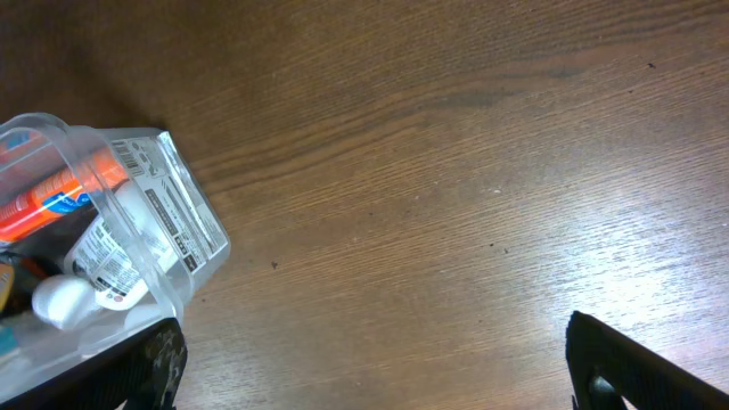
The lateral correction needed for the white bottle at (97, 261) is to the left.
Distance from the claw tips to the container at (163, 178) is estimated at 19.9 cm.
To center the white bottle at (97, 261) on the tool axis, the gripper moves 19.3 cm to the left and 7.8 cm down.
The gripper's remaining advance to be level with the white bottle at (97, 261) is 15.1 cm.
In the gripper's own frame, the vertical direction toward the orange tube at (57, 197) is down.
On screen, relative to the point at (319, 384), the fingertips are higher.
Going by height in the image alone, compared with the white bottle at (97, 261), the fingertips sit lower.
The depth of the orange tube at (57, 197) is 25.9 cm.
